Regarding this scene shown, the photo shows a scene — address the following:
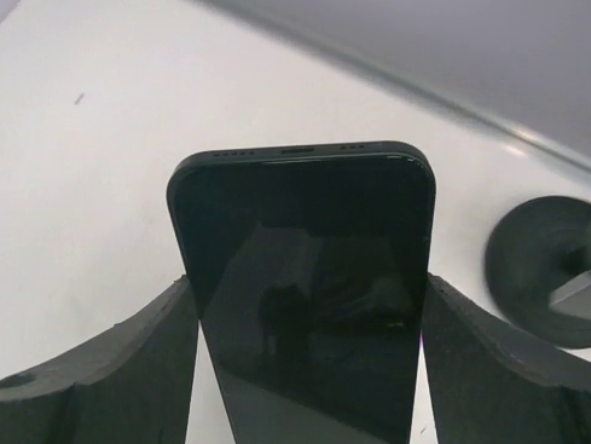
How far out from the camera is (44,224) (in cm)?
40.0

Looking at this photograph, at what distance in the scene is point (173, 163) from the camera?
1.327 feet

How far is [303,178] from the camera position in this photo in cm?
12.3

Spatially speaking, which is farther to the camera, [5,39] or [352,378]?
[5,39]

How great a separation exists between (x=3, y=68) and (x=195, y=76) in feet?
0.623

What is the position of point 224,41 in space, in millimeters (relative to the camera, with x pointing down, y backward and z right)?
(-166, -440, -65)

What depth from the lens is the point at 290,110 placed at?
1.337 feet

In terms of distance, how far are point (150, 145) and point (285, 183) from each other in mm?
318

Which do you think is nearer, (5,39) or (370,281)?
(370,281)

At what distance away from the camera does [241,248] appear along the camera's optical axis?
137 millimetres

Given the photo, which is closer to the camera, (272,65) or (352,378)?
(352,378)

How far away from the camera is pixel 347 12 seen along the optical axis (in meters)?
0.433

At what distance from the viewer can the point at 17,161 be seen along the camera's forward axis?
1.392 ft

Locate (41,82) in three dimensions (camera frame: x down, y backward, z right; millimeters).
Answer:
(-129, -449, -235)

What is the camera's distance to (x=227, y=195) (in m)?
0.127

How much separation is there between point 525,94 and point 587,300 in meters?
0.233

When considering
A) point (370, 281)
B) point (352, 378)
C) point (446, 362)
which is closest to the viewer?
point (446, 362)

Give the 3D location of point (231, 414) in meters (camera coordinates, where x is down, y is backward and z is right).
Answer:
(0.073, -0.179, -0.024)

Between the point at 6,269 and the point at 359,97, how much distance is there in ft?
1.064

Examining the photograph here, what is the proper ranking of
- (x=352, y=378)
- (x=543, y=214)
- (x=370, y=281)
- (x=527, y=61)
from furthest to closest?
(x=527, y=61) > (x=543, y=214) > (x=352, y=378) > (x=370, y=281)

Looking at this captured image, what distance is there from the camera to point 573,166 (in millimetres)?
399

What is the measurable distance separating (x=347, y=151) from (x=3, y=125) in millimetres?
429

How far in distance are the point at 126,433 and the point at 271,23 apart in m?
0.473
